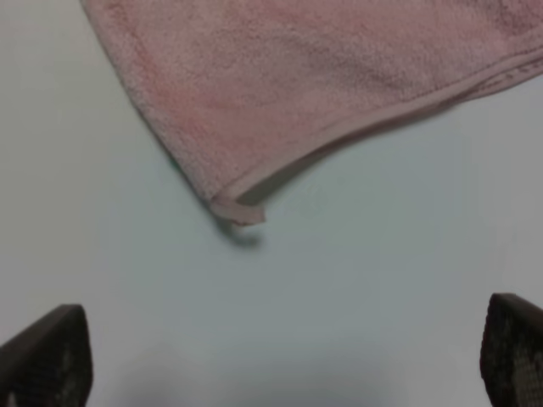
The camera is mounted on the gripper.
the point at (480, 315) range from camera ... 0.282 m
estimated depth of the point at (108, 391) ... 0.244 m
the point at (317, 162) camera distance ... 0.247 m
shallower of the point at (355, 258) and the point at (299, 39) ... the point at (299, 39)
